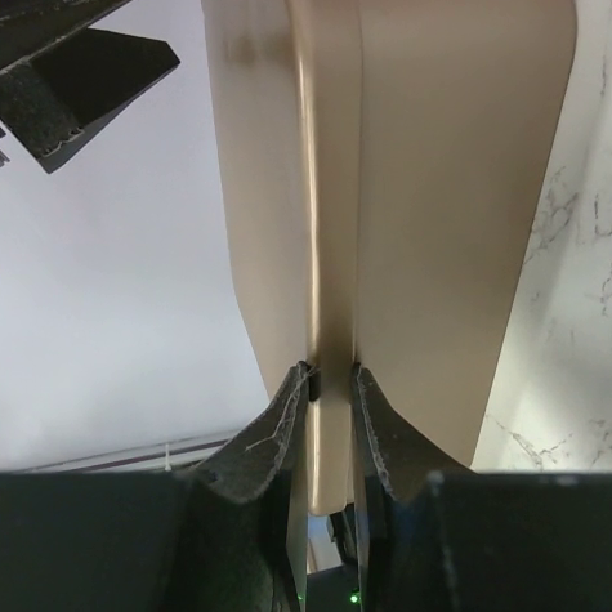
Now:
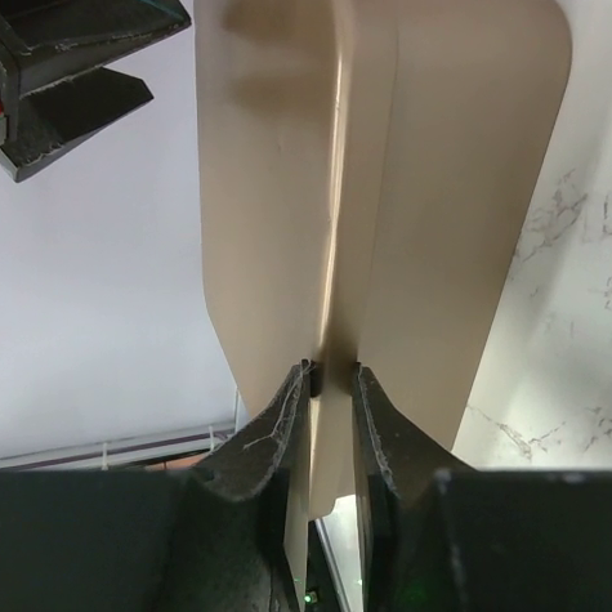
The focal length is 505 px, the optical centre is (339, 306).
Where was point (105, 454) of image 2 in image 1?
[167, 454]
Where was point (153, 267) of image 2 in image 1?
[199, 275]
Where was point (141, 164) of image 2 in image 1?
[178, 178]
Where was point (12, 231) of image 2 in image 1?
[66, 249]
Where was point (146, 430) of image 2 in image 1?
[204, 431]
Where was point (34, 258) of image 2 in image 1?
[88, 273]
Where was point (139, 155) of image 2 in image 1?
[176, 169]
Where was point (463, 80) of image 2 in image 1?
[429, 86]
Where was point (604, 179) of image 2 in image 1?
[593, 177]
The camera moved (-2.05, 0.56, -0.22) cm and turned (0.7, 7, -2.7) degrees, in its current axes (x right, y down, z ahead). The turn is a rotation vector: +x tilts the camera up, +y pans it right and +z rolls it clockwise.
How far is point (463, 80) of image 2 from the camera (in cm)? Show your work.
In image 1: (429, 86)
Lens distortion: small
Without the rotation = (429, 86) rotated by (-0.7, -7, 2.7) degrees = (376, 100)
Parallax in x = 376 − 463 = -87 px
Pixels from centre = 376 − 339 = 37 px
Depth = (focal length × move right − pixels from centre × move ahead) / parallax = (505 × (-2.05) − 37 × (-0.22)) / (-87) = (-1035.25 − (-8.14)) / (-87) = -1027.11 / (-87) = 11.8 cm
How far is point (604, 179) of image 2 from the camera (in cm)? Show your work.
In image 1: (593, 177)
Lens distortion: small
Without the rotation = (593, 177) rotated by (-0.7, -7, 2.7) degrees = (524, 200)
Parallax in x = 524 − 604 = -80 px
Pixels from centre = 524 − 339 = 185 px
Depth = (focal length × move right − pixels from centre × move ahead) / parallax = (505 × (-2.05) − 185 × (-0.22)) / (-80) = (-1035.25 − (-40.7)) / (-80) = -994.55 / (-80) = 12.4 cm
